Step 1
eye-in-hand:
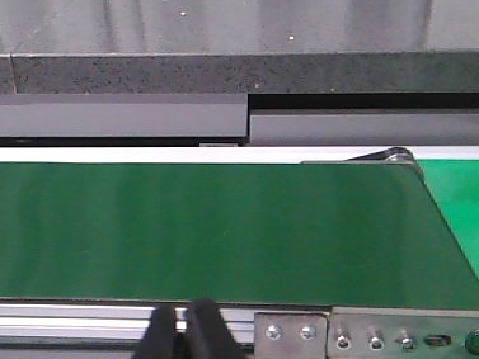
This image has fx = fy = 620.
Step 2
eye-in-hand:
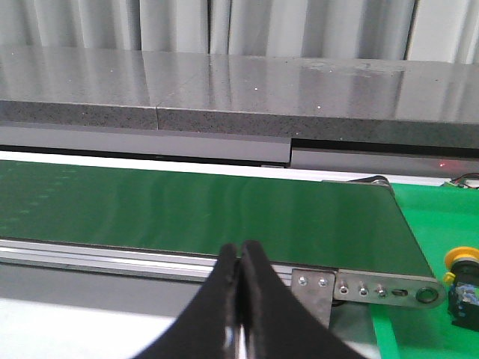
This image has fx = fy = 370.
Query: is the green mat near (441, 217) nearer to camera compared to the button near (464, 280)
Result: no
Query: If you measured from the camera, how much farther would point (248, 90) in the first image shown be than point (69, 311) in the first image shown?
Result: 28.3 cm
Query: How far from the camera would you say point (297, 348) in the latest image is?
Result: 6.3 cm
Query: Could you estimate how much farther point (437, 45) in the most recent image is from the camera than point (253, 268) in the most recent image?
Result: 93.8 cm
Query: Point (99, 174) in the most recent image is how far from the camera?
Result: 42.7 cm
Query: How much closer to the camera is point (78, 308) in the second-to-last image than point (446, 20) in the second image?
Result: 70.8 cm
